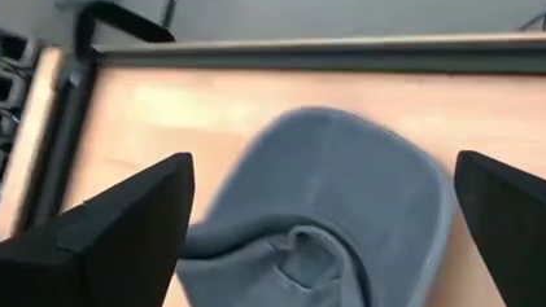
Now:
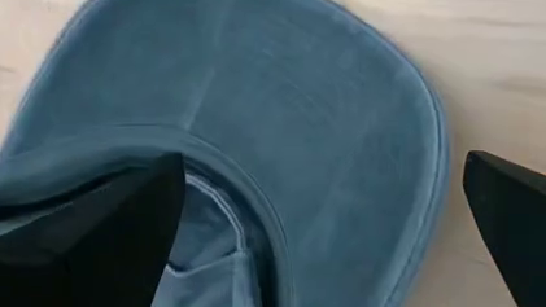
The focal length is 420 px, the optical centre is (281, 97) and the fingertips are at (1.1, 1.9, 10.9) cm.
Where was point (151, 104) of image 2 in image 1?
[289, 191]
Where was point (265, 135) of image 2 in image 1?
[356, 205]
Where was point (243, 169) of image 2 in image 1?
[344, 225]
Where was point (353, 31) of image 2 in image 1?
[400, 146]
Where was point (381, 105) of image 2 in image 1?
[420, 182]
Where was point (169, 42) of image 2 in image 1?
[300, 155]
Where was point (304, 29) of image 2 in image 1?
[374, 146]
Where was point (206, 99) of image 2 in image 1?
[321, 187]
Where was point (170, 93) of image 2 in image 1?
[298, 185]
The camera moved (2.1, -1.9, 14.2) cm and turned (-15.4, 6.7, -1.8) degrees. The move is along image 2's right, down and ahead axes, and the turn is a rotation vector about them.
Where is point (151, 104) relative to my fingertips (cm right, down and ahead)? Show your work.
Same point in image 1: (289, 191)
Lens distortion: small
Corrected for the turn = (289, 191) rotated by (15.4, -6.7, 1.8) degrees = (239, 76)
Shift in x = 239 - 151 = 88 px
Pixels from centre = 239 - 281 = -42 px
Depth = (focal length · move right - pixels from centre · move ahead) / shift = (420 · 2.1 - (-42) · 14.2) / 88 = (882 - (-596.4)) / 88 = 1478.4 / 88 = 16.8 cm
Right of the camera = (x - centre x) · depth / focal length = (151 - 281) · 16.8 / 420 = -5.2 cm
Down from the camera = (y - centre y) · depth / focal length = (104 - 97) · 16.8 / 420 = 0.3 cm
Offset = (right, down, depth) - fingertips = (-5.2, 0.3, 16.8) - (1.1, 1.9, 10.9) = (-6.3, -1.6, 5.9) cm
Is that point where the fingertips would close? no
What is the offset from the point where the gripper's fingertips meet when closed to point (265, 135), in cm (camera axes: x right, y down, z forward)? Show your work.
Same point in image 1: (356, 205)
Lens distortion: small
Corrected for the turn = (356, 205) rotated by (15.4, -6.7, 1.8) degrees = (303, 91)
Shift in y = 91 - 135 = -44 px
Pixels from centre = 91 - 97 = -6 px
Depth = (focal length · move down - pixels from centre · move ahead) / shift = (420 · (-1.9) - (-6) · 14.2) / (-44) = (-798 - (-85.2)) / (-44) = -712.8 / (-44) = 16.2 cm
Right of the camera = (x - centre x) · depth / focal length = (265 - 281) · 16.2 / 420 = -0.6 cm
Down from the camera = (y - centre y) · depth / focal length = (135 - 97) · 16.2 / 420 = 1.5 cm
Offset = (right, down, depth) - fingertips = (-0.6, 1.5, 16.2) - (1.1, 1.9, 10.9) = (-1.7, -0.4, 5.3) cm
Is that point where the fingertips would close? no
